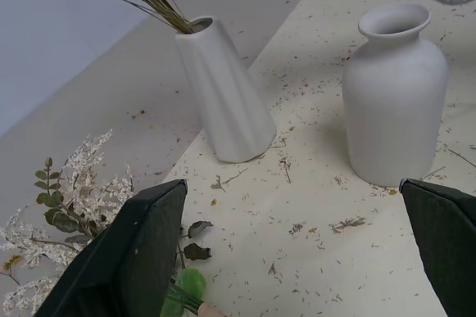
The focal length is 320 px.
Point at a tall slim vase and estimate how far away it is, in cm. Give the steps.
Location: (239, 124)
Endpoints: (192, 33), (253, 156)
Span in pixels = sqrt((253 - 192)^2 + (156 - 33)^2) = 137 px
Actual span ≈ 13.4 cm
Distance from the camera = focal length * actual span / span in pixels = 320 * 13.4 / 137 = 31.3 cm
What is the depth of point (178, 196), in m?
0.096
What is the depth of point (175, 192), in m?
0.093
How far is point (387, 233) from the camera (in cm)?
25.8
